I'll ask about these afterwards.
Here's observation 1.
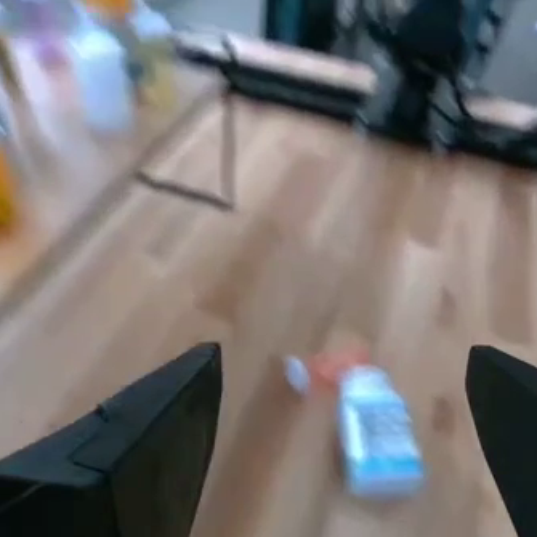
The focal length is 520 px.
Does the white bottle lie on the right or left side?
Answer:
right
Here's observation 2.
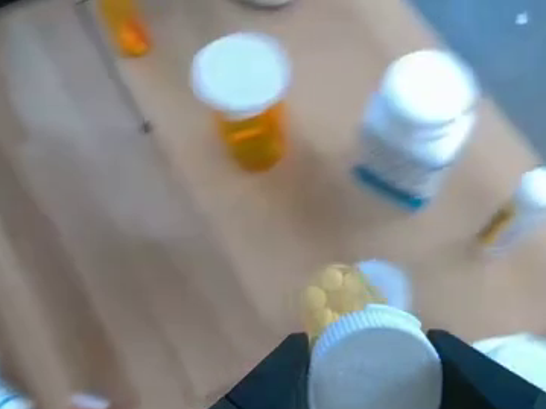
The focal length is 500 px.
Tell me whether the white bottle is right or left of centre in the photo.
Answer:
right
